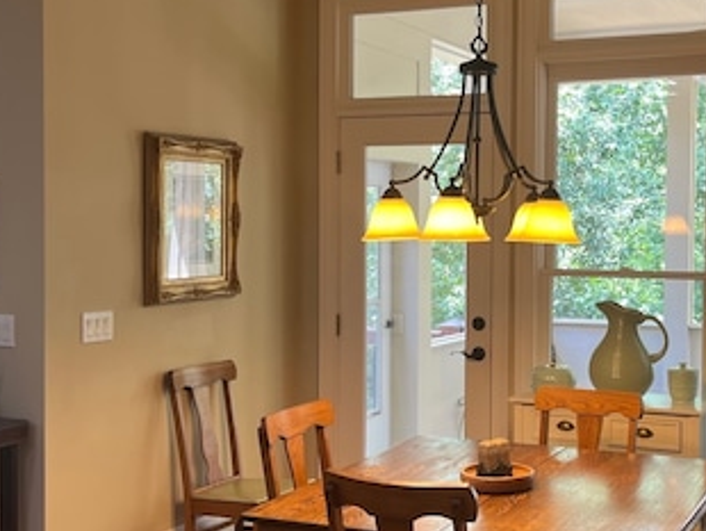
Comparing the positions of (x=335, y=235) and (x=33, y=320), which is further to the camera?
(x=335, y=235)

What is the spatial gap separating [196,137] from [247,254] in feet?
2.01

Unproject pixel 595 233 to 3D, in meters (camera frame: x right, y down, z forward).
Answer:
(1.04, -0.14, 4.56)

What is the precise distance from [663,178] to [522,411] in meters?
1.14

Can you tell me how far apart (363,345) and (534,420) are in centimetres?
98

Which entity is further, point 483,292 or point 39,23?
point 483,292

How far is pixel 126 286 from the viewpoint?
4237mm

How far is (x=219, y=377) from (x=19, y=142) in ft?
4.31

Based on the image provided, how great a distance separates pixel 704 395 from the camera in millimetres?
4248

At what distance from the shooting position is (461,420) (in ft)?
16.0

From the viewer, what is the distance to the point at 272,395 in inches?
202

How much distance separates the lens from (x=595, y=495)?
2987 millimetres

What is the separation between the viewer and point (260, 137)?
4971 mm

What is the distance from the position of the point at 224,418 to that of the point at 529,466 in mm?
1810

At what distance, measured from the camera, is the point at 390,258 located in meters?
5.02

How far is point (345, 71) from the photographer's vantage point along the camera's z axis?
509 centimetres

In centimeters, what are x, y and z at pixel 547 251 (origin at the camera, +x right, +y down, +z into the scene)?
(85, -6, 466)

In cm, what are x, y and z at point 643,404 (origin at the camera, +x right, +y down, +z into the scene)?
(110, 53, 402)

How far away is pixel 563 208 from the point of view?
2.84 meters

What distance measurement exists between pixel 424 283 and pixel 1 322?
1833 millimetres

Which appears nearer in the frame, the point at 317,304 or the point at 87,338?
the point at 87,338
